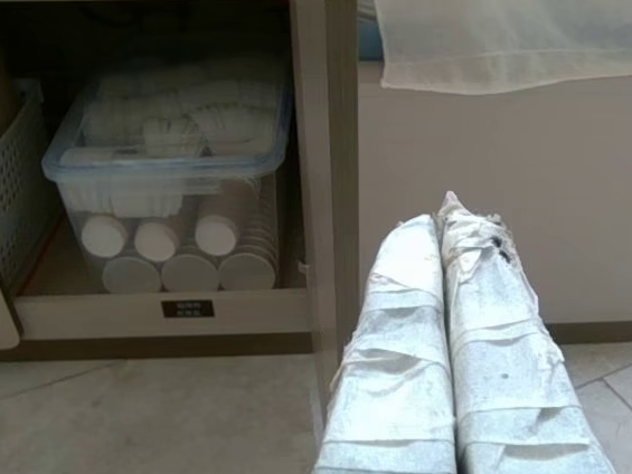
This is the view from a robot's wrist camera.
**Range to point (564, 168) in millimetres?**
869 mm.

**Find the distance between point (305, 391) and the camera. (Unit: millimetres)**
985 mm.

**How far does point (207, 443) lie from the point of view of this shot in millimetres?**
925 mm.

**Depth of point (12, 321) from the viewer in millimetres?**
996 mm.

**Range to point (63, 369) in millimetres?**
1050 mm.

